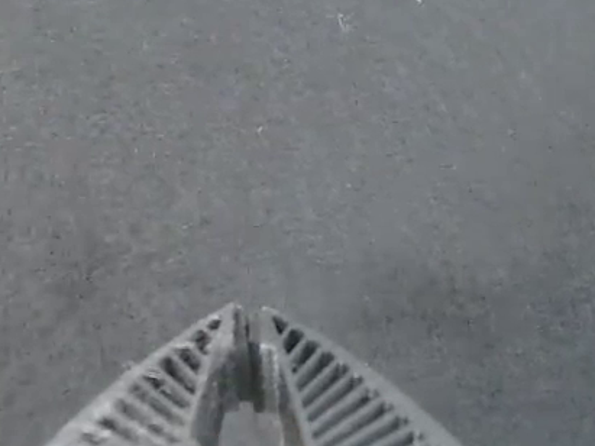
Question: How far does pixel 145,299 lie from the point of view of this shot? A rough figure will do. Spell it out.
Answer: Seven inches

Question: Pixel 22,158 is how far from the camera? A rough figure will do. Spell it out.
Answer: Eight inches

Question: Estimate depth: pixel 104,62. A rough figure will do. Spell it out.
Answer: Eight inches

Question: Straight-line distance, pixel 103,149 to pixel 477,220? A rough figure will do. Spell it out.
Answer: Four inches

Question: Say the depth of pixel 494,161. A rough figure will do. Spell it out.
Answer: Eight inches

